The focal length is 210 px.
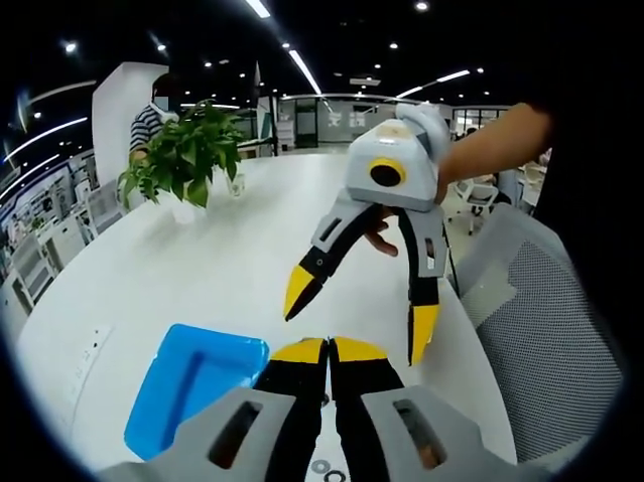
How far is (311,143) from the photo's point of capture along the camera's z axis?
5722 mm

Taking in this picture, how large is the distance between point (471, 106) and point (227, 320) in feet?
23.606

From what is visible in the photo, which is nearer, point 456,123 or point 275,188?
point 275,188

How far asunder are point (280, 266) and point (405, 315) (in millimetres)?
223

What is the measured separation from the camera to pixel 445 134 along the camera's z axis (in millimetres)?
125

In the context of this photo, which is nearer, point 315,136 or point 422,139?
point 422,139

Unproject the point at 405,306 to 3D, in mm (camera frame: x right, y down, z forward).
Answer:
(119, 93, 277)

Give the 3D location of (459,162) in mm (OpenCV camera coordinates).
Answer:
(165, -96, 207)

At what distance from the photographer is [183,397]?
14.9cm

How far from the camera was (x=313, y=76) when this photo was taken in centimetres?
417.6

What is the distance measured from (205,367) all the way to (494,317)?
40.8cm

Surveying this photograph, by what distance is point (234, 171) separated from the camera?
558 mm

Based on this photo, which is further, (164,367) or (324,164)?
(324,164)

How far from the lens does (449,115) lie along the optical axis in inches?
188.51

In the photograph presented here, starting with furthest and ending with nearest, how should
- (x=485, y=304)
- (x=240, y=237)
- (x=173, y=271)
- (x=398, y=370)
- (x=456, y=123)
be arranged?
(x=456, y=123), (x=240, y=237), (x=173, y=271), (x=485, y=304), (x=398, y=370)

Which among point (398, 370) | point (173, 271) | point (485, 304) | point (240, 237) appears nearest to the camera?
point (398, 370)

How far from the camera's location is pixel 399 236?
446 millimetres

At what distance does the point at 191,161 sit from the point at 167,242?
233 millimetres

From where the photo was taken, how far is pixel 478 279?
27.6 cm

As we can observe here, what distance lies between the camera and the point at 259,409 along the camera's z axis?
0.163 feet

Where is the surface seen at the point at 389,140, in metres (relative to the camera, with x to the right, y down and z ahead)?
(0.046, -0.069, 0.128)

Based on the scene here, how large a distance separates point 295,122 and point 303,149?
920mm

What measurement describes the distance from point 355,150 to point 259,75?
185.0 centimetres
